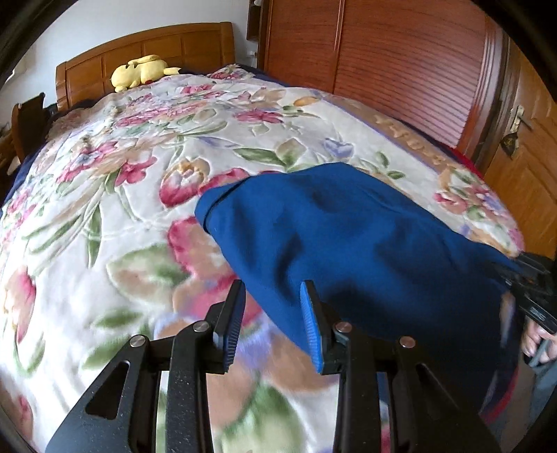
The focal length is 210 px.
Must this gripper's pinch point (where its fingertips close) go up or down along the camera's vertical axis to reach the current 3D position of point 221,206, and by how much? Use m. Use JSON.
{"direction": "up", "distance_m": 0.061}

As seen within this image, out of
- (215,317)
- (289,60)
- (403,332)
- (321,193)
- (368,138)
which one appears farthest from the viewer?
(289,60)

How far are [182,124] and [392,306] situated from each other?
593mm

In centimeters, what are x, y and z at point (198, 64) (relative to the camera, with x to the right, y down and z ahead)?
(-55.9, -126.3, 115.3)

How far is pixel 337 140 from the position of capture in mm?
471

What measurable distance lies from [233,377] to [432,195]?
0.447 metres

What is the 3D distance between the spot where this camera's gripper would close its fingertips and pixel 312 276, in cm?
2.9

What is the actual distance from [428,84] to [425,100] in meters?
0.066

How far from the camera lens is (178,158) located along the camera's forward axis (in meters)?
0.361

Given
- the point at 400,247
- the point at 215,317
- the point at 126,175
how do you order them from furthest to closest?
the point at 126,175 → the point at 400,247 → the point at 215,317

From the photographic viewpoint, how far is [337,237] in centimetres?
15.7

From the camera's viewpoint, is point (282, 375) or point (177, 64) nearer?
point (282, 375)

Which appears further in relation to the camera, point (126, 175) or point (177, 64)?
point (177, 64)

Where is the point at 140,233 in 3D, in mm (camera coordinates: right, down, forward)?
(-172, -1, 242)

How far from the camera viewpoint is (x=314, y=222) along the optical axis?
16.8 centimetres

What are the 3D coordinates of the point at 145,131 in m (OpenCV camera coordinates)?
(-0.360, -0.289, 0.478)

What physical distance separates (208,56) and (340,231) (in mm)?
1755

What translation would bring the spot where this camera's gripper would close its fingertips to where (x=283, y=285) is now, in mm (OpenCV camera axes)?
(7, -2, 5)

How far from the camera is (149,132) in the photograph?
472 mm

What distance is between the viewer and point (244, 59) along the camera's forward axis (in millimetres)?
1369

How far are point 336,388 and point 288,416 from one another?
0.046 m

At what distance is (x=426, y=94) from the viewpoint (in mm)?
487

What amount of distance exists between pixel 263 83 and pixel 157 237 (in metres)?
0.991

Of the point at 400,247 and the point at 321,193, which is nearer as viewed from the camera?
the point at 400,247

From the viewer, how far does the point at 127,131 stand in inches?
19.63

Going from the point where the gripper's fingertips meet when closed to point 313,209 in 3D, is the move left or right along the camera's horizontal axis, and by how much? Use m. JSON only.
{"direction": "right", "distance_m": 0.033}

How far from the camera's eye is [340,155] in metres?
0.420
